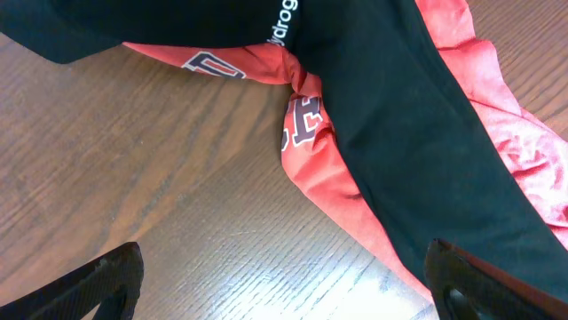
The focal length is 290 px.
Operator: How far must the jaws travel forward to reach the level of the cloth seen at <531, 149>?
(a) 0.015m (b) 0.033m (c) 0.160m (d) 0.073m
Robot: c
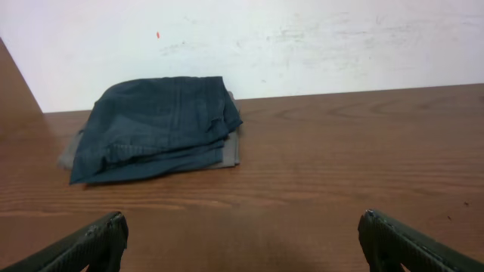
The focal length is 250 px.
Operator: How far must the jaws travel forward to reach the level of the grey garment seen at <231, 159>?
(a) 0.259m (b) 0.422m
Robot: a
